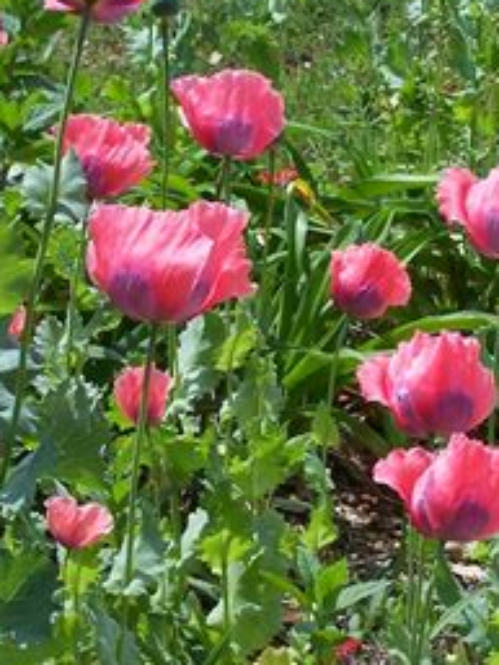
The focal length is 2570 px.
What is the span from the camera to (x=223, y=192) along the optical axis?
2.85 metres

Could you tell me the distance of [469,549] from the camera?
3.75 meters

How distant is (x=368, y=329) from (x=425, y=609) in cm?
195

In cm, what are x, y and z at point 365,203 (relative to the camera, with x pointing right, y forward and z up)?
(20, 444, 22)

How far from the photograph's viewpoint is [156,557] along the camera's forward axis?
2561mm

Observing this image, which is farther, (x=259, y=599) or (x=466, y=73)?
(x=466, y=73)

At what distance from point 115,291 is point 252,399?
36.5 inches

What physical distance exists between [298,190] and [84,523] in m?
1.85

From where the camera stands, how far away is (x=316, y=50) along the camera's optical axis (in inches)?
266

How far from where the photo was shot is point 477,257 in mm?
4293

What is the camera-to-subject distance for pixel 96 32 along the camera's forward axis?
675cm

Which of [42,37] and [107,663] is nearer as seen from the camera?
[107,663]

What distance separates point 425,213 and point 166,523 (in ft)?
4.91

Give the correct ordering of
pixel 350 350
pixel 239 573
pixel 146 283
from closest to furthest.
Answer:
pixel 146 283 → pixel 239 573 → pixel 350 350

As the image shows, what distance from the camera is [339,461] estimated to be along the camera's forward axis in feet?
13.3

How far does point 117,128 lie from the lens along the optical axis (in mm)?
2758

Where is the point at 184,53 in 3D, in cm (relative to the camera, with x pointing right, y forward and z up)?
(-11, 433, 47)

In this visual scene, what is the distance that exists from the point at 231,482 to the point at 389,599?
41 cm

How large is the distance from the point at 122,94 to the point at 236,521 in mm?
1711

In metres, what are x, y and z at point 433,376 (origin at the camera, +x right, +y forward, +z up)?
(0.16, 2.26, -0.04)

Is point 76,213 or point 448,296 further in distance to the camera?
point 448,296

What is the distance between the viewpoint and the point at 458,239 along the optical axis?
432 centimetres

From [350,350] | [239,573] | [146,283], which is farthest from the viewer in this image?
[350,350]
